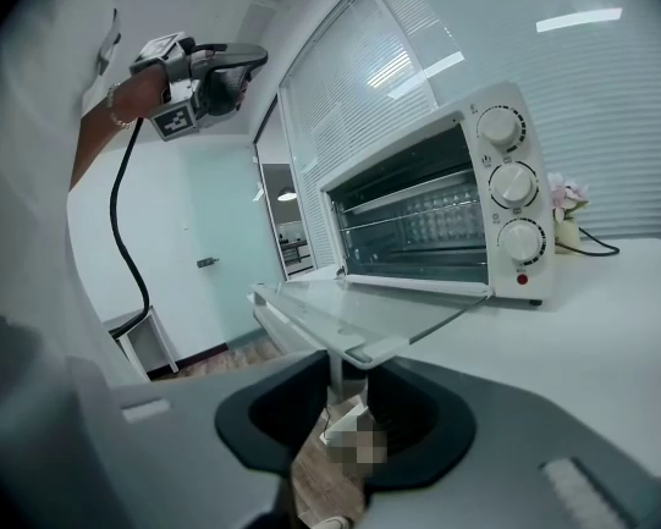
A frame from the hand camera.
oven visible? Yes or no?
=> Yes.
